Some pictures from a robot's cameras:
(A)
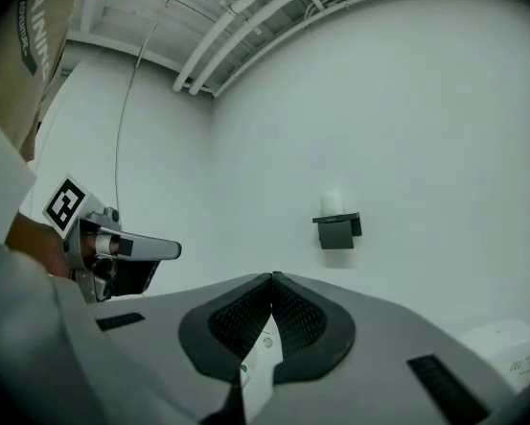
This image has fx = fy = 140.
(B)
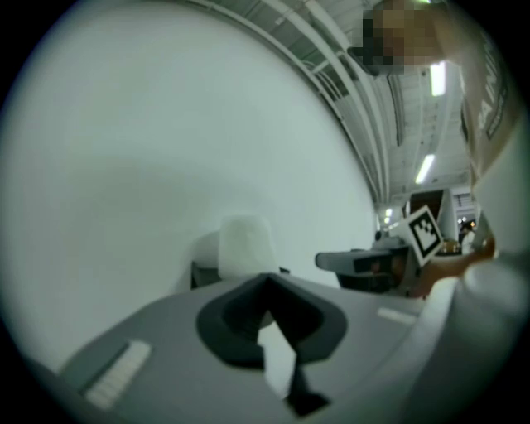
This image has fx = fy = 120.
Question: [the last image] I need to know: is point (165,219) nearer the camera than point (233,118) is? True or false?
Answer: True.

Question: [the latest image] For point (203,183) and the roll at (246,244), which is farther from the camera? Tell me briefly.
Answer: Ranking point (203,183) and the roll at (246,244) by depth, the farther comes out as point (203,183).

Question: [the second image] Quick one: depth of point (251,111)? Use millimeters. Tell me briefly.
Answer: The depth of point (251,111) is 347 millimetres.

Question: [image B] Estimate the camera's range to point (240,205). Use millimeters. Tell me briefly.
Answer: The distance from the camera to point (240,205) is 296 millimetres.

